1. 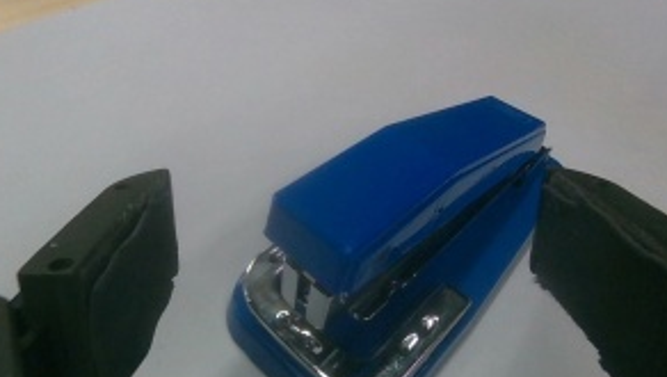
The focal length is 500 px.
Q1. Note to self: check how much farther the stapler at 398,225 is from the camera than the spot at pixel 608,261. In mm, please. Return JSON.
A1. {"value_mm": 33}

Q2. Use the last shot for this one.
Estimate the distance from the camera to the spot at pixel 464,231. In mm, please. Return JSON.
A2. {"value_mm": 163}

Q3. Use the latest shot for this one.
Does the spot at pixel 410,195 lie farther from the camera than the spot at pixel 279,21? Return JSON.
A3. {"value": false}

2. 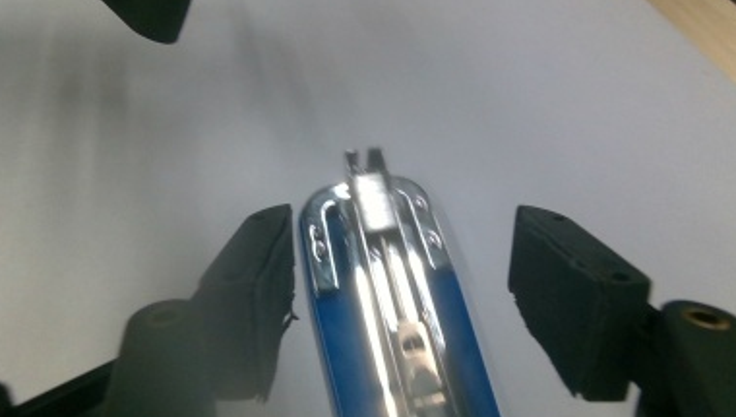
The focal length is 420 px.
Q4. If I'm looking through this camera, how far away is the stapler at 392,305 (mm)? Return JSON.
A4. {"value_mm": 138}

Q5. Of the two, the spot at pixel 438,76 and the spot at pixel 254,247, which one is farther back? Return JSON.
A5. {"value": "spot at pixel 438,76"}

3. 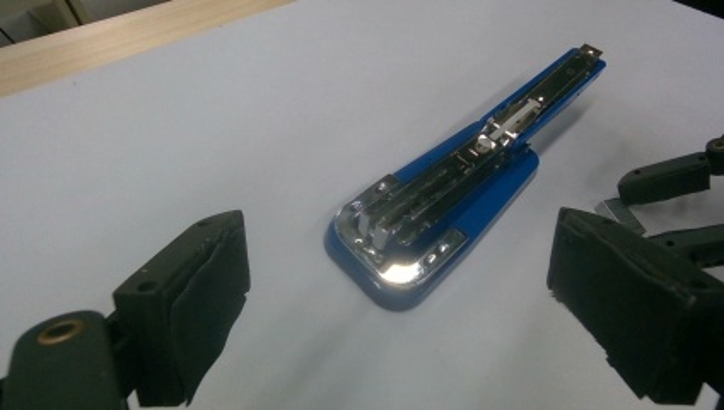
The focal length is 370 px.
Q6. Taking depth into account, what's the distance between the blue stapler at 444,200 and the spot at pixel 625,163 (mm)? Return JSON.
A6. {"value_mm": 149}

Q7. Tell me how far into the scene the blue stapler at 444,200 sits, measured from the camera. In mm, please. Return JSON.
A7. {"value_mm": 175}

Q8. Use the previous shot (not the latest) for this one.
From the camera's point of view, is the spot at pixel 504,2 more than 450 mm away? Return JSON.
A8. {"value": false}

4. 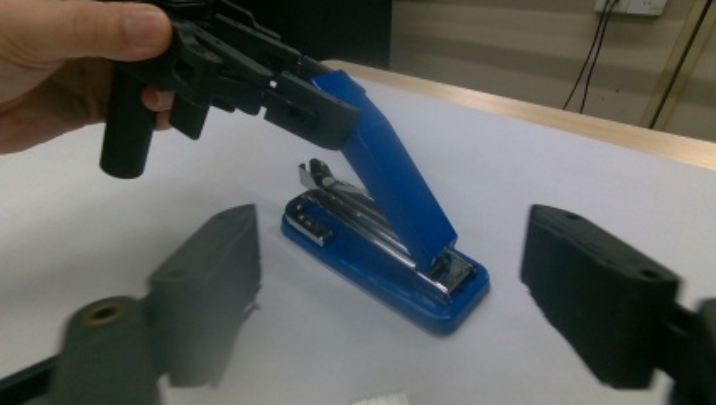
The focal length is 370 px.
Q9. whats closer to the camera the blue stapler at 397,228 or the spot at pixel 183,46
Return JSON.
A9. {"value": "spot at pixel 183,46"}

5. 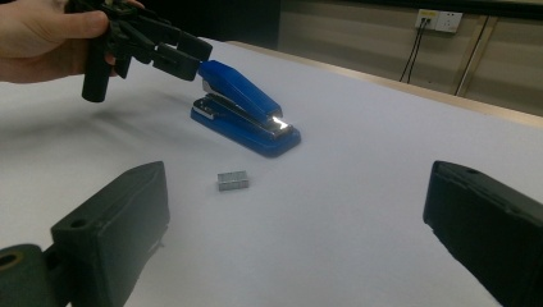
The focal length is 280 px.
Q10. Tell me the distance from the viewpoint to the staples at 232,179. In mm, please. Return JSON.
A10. {"value_mm": 224}

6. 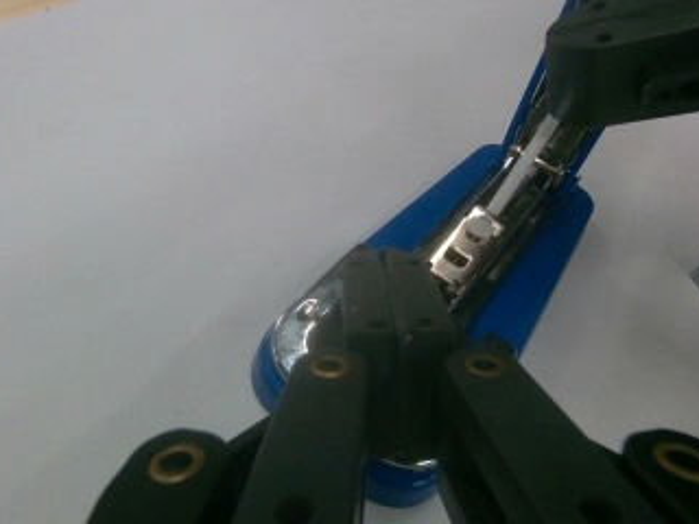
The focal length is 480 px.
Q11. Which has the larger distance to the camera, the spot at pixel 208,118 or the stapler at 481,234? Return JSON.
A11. {"value": "spot at pixel 208,118"}

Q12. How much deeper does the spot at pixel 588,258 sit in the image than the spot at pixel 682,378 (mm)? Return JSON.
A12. {"value_mm": 26}

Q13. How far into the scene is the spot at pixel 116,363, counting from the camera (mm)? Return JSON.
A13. {"value_mm": 125}

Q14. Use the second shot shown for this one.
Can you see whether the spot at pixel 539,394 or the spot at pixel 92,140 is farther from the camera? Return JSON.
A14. {"value": "spot at pixel 92,140"}

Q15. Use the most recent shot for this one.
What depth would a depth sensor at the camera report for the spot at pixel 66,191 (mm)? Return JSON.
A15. {"value_mm": 158}

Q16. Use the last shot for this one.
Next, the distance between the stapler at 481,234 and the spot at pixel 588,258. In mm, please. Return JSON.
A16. {"value_mm": 70}

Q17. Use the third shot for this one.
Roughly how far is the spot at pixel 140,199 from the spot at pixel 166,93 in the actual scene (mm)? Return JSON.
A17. {"value_mm": 88}

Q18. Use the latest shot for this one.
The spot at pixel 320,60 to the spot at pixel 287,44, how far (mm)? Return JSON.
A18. {"value_mm": 20}

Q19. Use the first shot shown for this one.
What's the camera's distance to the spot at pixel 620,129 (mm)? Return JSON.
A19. {"value_mm": 238}

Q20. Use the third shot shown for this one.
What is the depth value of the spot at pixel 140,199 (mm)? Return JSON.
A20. {"value_mm": 195}

